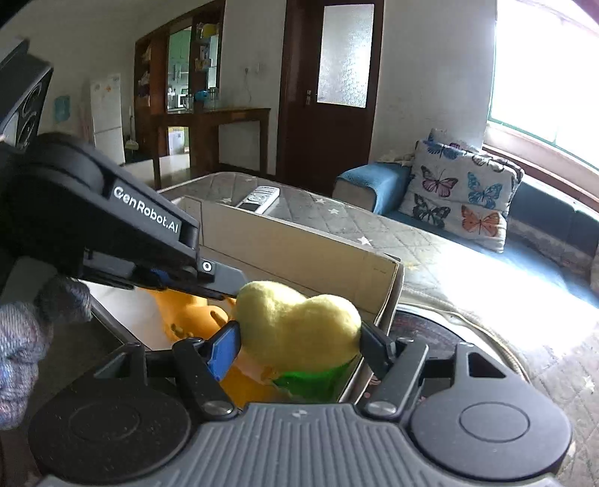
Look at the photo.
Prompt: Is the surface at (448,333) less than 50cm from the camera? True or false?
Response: True

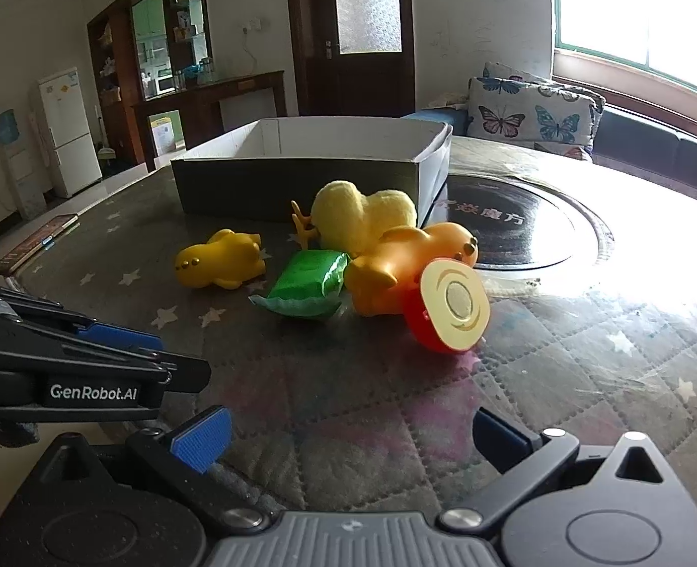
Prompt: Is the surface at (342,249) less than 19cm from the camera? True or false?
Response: False

